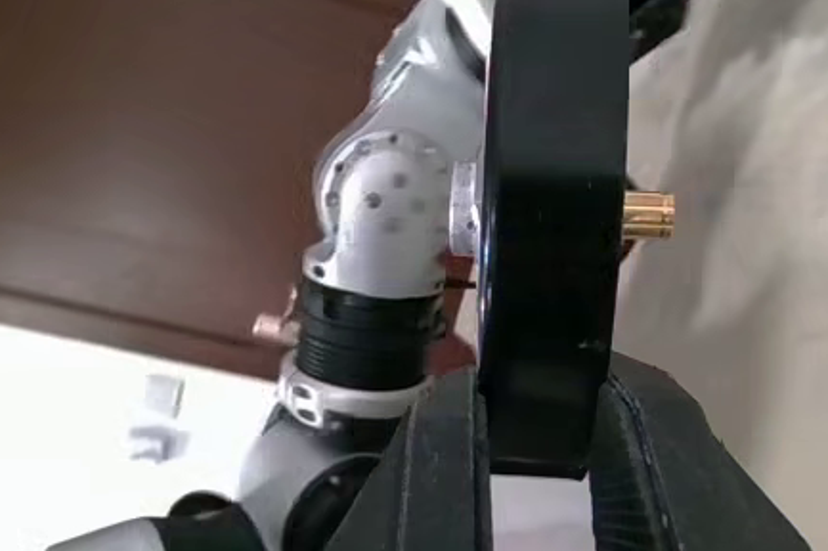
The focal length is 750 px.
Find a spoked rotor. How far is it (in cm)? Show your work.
Pixel: (555, 144)
Endpoints: (482, 193), (622, 198)
Size in the image = sqrt((622 - 482)**2 + (198 - 193)**2) = 140 px
True size ~ 1.6 cm
Distance from the camera = focal length * true size / size in the image = 750 * 1.6 / 140 = 8.6 cm
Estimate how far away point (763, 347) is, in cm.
24.3
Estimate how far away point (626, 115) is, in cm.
8.2
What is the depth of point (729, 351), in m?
0.262
